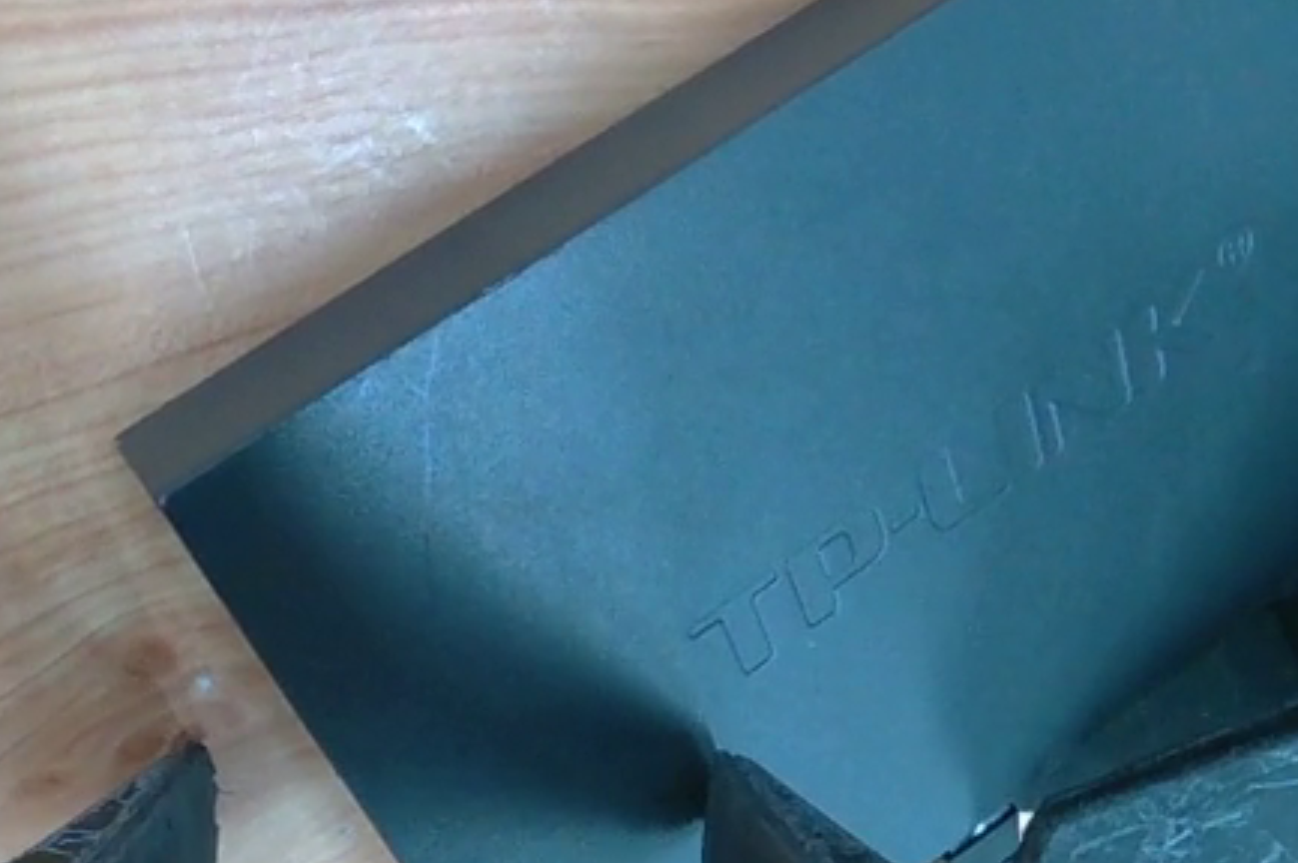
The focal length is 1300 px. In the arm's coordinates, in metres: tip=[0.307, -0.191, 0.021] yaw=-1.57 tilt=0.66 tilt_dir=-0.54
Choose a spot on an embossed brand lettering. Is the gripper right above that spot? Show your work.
Embossed brand lettering: at (1071, 403)
Spot straight below the gripper: (451, 777)
Gap right in the image ≈ 0.073 m
Gap up in the image ≈ 0.041 m
Image right, in the arm's axes = (cos(yaw), sin(yaw)) = (cos(-1.57), sin(-1.57)) = (0.001, -1.000)
Image up, in the arm's axes = (-sin(yaw), cos(yaw)) = (1.000, 0.001)
Move = gap right × image right + gap up × image up = 0.073 × (0.001, -1.000) + 0.041 × (1.000, 0.001) = (0.041, -0.073) m
Goal = tip + move = (0.307, -0.191) + (0.041, -0.073) = (0.348, -0.264) m
Length of the move = √(0.041² + (-0.073)²) = 0.084 m
Lined up (within 0.02 m)? 0.084 ≥ 0.02, so no
